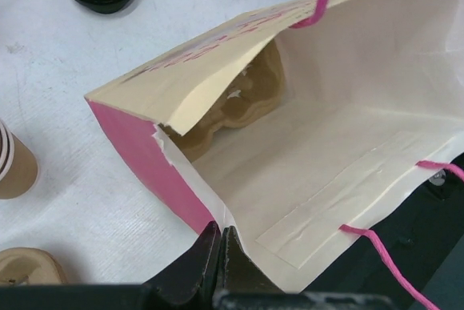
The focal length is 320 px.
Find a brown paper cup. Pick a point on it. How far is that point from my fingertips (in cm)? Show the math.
Where the fingertips would meet: pixel (222, 231), depth ~ 14.9 cm
Brown paper cup: pixel (20, 177), depth ~ 31.7 cm
Ahead = object depth - fingertip depth = 31.7 - 14.9 = 16.8 cm
Right of the fingertips ~ -21.1 cm
Down from the fingertips ~ -3.5 cm
Total distance = sqrt(ahead**2 + right**2 + down**2) = sqrt(16.8**2 + (-21.1)**2 + (-3.5)**2) = 27.2 cm
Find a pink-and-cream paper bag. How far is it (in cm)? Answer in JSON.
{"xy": [386, 86], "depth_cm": 26.5}
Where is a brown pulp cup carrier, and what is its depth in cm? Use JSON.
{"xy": [14, 267], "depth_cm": 30.5}
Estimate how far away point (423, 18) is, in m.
0.222
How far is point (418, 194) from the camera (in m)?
0.447
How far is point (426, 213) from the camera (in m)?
0.444
